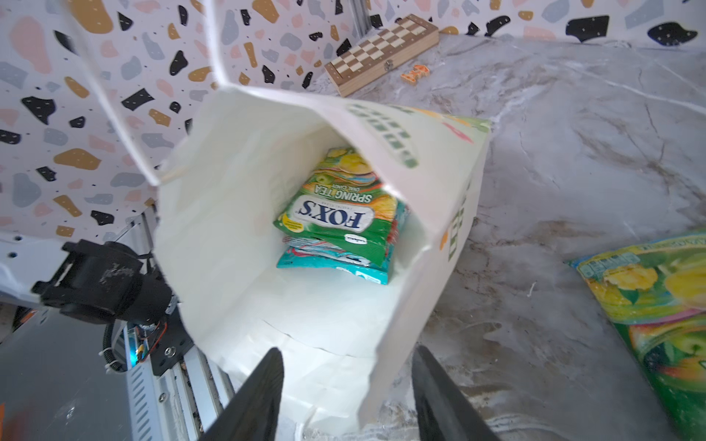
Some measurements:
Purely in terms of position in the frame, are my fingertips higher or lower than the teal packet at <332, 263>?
lower
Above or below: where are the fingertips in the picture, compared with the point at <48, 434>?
above
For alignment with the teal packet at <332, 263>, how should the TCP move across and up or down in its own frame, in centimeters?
1.1 centimetres to the left / 3.6 centimetres down
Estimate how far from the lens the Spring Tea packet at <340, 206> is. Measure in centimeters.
~21.8 centimetres
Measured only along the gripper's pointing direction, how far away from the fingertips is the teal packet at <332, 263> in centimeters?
~10.7 centimetres
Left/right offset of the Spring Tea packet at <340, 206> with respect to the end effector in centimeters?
0.4 centimetres to the left
